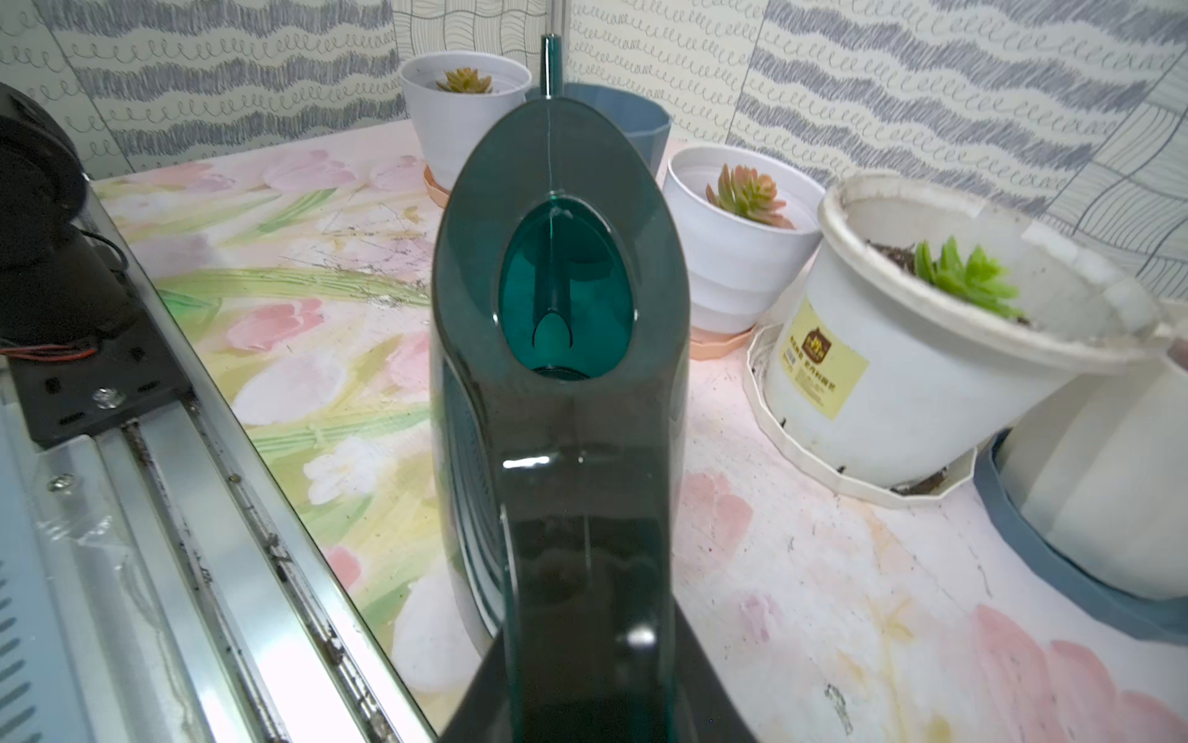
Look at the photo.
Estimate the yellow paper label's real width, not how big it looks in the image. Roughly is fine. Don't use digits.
five centimetres

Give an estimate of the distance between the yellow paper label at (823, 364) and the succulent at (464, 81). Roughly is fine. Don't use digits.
forty-two centimetres

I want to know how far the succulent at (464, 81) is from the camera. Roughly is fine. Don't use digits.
forty-two centimetres

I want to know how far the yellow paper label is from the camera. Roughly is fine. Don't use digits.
twenty-six centimetres

